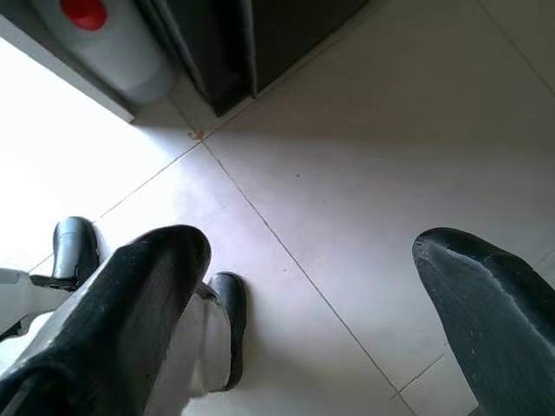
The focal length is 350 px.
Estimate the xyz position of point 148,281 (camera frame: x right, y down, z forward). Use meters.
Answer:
(-0.025, 0.015, 0.067)

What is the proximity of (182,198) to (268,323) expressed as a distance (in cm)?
27.2

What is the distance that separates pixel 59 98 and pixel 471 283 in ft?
2.363

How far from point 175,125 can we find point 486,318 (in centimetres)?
61.6

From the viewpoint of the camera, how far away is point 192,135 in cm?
62.1

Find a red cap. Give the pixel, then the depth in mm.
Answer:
[85, 12], 402 mm

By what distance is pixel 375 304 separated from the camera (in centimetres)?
63.1

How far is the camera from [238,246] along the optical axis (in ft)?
2.045

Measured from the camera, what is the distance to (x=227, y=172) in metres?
0.624

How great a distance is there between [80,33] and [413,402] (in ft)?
2.537

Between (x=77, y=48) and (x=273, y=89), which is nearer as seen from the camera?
(x=77, y=48)

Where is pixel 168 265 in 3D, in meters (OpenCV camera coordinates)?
(-0.023, 0.013, 0.075)

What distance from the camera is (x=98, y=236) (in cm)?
61.7

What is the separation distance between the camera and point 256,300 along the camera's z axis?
62.2cm

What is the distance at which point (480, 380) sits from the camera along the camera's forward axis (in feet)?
0.247

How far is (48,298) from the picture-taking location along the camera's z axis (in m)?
0.429

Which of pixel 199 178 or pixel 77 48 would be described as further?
pixel 199 178

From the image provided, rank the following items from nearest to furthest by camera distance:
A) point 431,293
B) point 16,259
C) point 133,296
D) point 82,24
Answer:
point 133,296 → point 431,293 → point 82,24 → point 16,259
